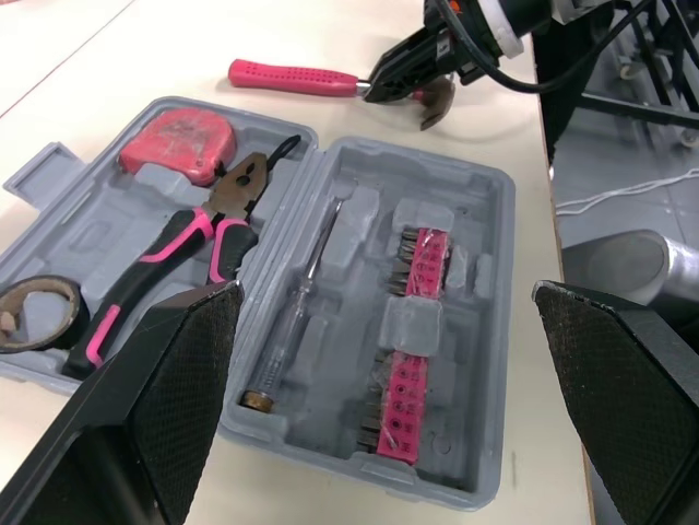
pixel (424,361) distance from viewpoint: 20.3 centimetres.
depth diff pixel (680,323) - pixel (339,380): 14.3 centimetres.
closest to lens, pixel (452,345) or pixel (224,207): Pixel (452,345).
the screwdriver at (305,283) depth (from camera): 22.6 centimetres.
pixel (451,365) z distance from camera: 20.9 centimetres.
